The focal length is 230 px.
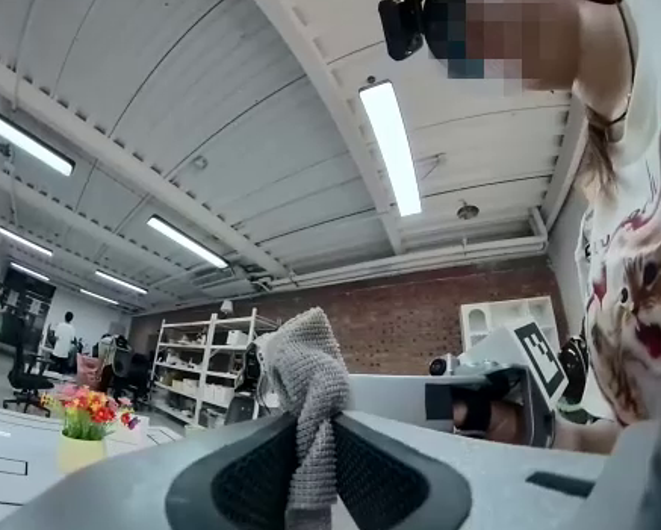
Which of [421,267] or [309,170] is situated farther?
[421,267]

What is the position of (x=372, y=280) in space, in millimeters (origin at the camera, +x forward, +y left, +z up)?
(3375, -630, -229)

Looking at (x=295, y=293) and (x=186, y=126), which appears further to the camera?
(x=295, y=293)

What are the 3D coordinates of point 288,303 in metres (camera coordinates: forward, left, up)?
(3.871, 0.734, -0.664)

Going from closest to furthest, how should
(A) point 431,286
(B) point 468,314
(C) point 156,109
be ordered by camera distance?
(C) point 156,109, (B) point 468,314, (A) point 431,286

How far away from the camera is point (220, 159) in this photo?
6.802 feet

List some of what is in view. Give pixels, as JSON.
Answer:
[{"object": "cloth", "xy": [310, 370]}]

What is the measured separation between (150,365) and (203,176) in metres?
4.447

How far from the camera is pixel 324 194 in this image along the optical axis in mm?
2521

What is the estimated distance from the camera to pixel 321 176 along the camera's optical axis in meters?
2.305

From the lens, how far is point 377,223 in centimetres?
291.3

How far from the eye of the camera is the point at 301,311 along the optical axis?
12.027 ft

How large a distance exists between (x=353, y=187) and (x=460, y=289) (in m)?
1.862

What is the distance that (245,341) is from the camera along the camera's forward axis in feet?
10.931

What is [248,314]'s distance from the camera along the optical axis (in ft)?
13.692

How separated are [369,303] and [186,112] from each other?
9.998 feet

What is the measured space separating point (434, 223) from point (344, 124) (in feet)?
5.822

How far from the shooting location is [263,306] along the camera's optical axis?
161.01 inches
